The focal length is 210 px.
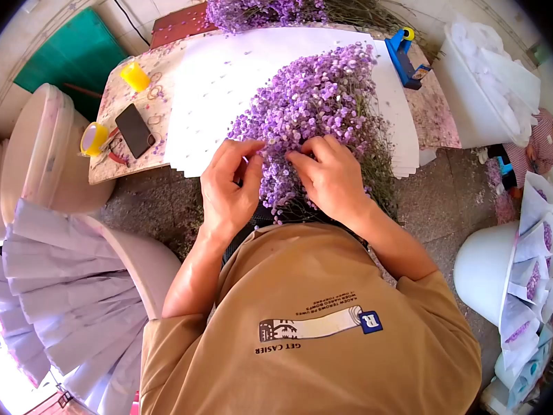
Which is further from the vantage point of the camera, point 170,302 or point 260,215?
point 260,215

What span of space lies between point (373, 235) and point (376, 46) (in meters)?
0.64

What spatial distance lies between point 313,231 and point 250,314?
18.8 centimetres

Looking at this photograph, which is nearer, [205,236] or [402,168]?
[205,236]

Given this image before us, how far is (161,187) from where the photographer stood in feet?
3.70

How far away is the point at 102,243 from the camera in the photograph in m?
0.59

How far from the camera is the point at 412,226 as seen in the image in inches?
44.28

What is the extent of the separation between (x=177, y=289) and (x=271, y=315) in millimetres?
177

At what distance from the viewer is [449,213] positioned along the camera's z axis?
3.730 ft

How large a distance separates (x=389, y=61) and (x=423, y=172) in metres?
0.86

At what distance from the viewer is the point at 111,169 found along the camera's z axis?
1.558 ft

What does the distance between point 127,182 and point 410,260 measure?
1.47m

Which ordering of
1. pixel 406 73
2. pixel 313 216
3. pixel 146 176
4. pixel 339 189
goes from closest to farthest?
pixel 339 189 → pixel 313 216 → pixel 406 73 → pixel 146 176

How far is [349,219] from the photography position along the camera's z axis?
0.973ft

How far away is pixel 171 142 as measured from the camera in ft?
1.55

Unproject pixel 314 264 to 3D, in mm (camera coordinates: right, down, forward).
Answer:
(56, 83, 299)

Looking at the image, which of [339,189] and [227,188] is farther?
[339,189]

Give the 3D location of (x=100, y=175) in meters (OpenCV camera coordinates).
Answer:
(-0.532, -0.105, 0.478)

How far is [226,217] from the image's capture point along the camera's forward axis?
25.6cm

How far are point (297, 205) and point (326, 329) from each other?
236 millimetres

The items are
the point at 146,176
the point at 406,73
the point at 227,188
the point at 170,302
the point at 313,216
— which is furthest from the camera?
the point at 146,176

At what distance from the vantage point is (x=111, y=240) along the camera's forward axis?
488 millimetres

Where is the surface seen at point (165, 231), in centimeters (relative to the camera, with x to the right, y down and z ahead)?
(-63.3, 13.1, 109.5)
